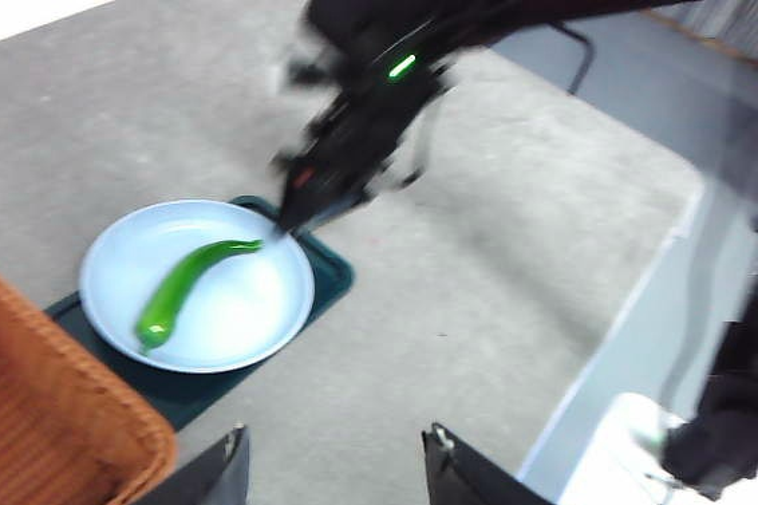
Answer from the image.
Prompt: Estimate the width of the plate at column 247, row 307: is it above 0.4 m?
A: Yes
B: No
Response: B

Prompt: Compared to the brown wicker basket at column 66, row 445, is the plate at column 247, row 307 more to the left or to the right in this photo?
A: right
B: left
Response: A

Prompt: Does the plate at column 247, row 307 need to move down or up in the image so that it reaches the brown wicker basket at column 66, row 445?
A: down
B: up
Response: A

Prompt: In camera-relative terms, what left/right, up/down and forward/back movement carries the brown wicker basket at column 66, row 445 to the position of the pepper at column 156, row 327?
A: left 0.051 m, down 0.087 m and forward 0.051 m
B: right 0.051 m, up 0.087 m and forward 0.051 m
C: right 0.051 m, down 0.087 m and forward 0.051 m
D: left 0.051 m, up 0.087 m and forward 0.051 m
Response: B

